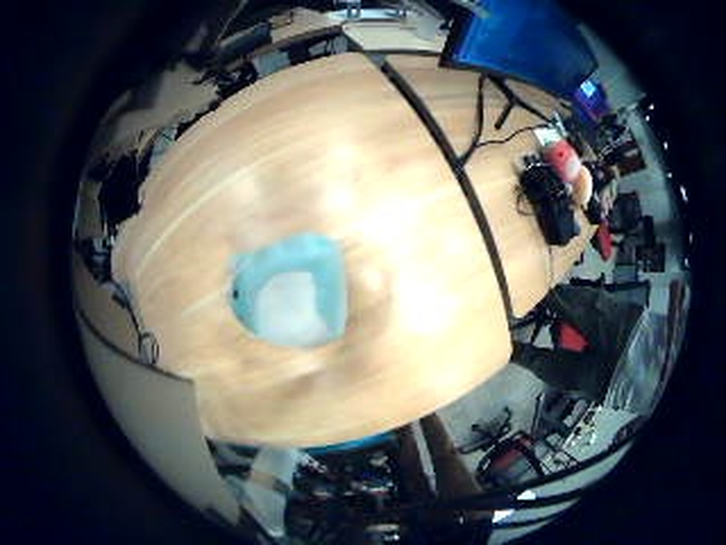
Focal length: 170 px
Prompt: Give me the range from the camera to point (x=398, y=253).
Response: 220 mm

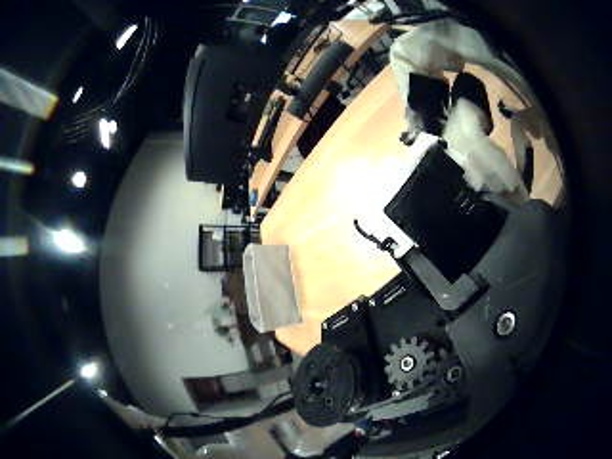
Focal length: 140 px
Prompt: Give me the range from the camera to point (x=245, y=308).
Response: 2122 mm

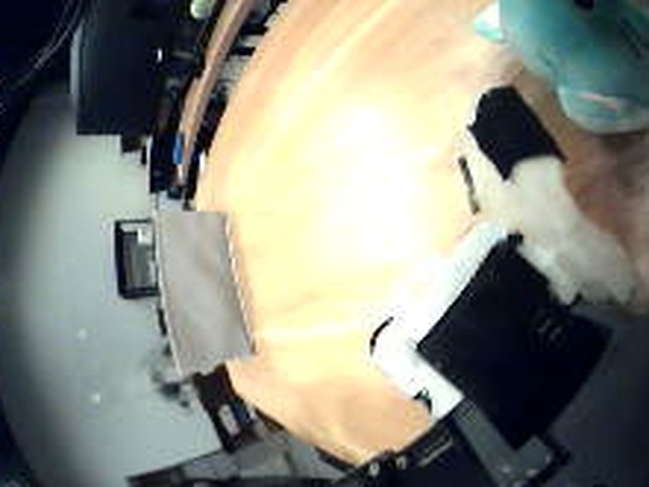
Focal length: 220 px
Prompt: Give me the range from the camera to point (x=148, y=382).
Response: 1737 mm

